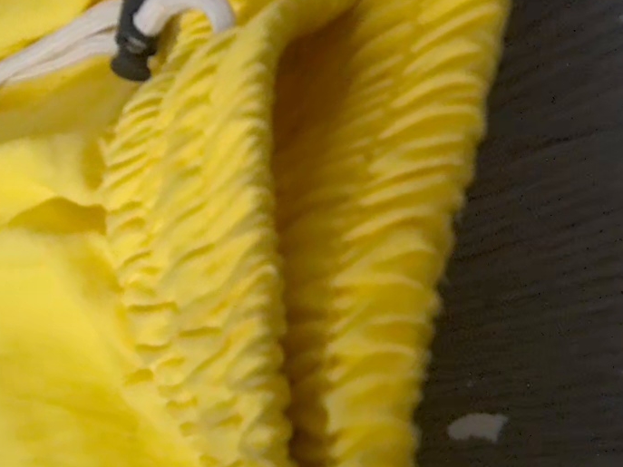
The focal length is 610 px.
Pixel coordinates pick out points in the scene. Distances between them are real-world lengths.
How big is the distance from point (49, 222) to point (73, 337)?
2.9 centimetres

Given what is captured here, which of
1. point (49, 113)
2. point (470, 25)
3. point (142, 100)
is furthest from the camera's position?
point (49, 113)

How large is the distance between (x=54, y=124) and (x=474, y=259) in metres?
0.113

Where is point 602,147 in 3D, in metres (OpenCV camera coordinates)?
(0.046, -0.013, 0.096)

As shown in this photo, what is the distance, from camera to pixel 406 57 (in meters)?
0.099

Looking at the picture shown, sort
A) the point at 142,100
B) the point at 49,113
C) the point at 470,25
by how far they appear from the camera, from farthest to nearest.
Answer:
the point at 49,113 > the point at 142,100 > the point at 470,25

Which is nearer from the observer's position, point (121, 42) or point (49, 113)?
point (121, 42)

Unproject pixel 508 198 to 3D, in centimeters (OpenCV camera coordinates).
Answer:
(3.5, -0.5, 10.7)

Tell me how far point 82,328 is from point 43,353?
0.089ft

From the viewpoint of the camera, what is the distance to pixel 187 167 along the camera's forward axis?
109 mm

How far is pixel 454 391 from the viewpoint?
0.383 feet

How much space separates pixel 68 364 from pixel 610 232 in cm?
14.2

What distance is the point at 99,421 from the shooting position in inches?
6.44

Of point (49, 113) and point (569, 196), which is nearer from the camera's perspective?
point (569, 196)

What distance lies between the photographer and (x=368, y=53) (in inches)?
4.05

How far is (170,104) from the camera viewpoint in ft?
0.384

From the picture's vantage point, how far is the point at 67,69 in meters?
0.168

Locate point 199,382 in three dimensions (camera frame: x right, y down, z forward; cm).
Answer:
(-1.8, 2.3, 9.9)

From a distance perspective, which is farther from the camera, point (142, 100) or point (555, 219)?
point (142, 100)

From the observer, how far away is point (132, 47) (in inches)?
5.18

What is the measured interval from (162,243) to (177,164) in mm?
14

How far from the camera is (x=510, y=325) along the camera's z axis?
0.357ft
